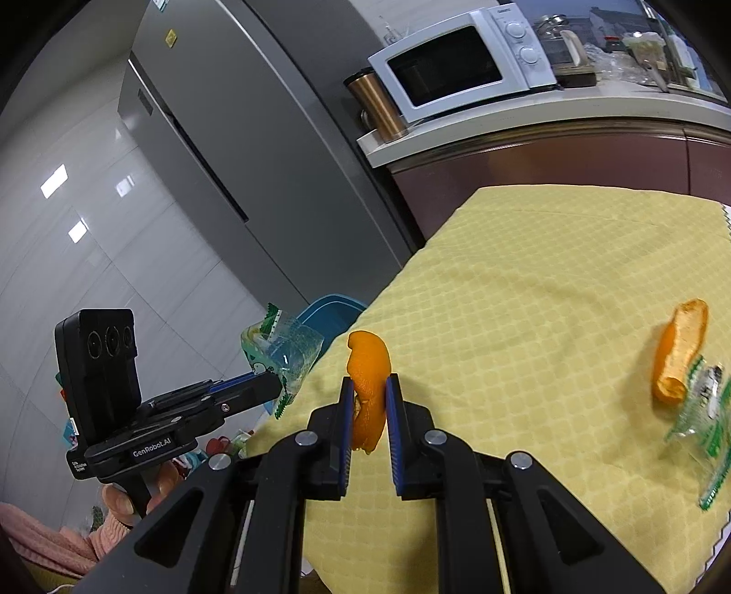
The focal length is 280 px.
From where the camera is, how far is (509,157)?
45.3cm

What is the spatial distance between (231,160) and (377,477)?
86.0cm

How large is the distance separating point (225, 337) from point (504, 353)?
1.371m

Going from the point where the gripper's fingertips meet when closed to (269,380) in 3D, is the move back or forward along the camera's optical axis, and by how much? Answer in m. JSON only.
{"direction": "forward", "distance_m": 0.037}

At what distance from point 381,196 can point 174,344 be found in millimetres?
1111

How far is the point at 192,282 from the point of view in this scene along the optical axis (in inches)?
44.77

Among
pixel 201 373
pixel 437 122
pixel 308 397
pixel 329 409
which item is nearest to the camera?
pixel 329 409

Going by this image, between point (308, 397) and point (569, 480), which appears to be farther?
point (308, 397)

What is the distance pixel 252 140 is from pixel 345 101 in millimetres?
257

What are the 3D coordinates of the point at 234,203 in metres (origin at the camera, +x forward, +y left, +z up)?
(0.826, 0.455, 0.384)

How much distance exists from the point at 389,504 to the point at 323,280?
2.805 ft

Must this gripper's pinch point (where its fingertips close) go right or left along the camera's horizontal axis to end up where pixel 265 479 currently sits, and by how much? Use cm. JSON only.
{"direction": "left", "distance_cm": 2.7}

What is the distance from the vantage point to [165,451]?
0.339ft

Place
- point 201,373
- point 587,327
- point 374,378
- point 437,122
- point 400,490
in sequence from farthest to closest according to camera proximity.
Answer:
point 201,373 → point 437,122 → point 587,327 → point 374,378 → point 400,490

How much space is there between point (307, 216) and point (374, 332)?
0.585m

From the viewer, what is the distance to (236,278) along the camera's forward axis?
130.4 cm

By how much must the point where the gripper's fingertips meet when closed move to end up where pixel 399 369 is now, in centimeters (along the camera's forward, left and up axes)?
(8.4, -2.3, -0.5)

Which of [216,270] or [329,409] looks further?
[216,270]

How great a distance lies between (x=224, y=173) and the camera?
72.6 cm

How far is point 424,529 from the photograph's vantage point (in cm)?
11.8

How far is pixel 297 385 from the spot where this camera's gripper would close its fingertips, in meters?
0.067

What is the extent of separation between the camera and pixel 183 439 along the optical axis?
0.377ft

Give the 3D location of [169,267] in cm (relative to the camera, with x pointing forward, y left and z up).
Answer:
(104.6, 91.3, 21.9)

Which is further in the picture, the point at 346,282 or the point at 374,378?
the point at 346,282

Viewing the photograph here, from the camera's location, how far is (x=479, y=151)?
47.7 cm

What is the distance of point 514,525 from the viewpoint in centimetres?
4.7

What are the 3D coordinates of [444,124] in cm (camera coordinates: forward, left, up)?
(49.0, -16.8, 41.5)
